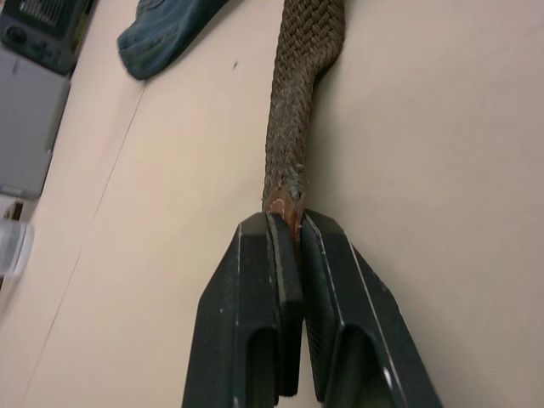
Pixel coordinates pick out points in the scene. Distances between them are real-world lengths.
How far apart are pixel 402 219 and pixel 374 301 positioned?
0.035m

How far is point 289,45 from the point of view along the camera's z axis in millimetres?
122

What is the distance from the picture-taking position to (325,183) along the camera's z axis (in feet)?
0.362

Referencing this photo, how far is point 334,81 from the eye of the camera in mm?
120

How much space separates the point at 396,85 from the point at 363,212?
4.1 centimetres

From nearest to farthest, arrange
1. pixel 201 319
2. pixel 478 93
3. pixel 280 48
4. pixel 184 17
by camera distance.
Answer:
1. pixel 201 319
2. pixel 478 93
3. pixel 280 48
4. pixel 184 17

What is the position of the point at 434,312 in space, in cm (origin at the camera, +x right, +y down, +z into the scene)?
(3.8, 2.6, 7.8)

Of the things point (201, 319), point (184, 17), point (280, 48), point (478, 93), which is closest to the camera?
point (201, 319)

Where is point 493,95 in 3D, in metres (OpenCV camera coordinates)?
(0.056, -0.027, 0.083)

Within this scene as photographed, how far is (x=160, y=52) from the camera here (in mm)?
236

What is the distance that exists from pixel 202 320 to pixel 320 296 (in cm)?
2.3

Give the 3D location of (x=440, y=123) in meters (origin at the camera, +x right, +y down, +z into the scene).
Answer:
(0.046, -0.022, 0.090)

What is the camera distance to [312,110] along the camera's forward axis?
12.4 centimetres

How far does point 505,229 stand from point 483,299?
0.65 inches

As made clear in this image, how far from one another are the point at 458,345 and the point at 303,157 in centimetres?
6.1

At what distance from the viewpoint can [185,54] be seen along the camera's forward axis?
8.97 inches

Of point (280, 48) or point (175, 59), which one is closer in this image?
point (280, 48)

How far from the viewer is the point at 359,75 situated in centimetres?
11.5

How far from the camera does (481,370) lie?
7.0 cm

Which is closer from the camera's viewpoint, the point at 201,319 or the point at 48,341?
the point at 201,319

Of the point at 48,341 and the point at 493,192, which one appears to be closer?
the point at 493,192

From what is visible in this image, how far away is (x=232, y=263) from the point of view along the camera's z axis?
6.7cm

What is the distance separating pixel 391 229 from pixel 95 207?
0.259 metres
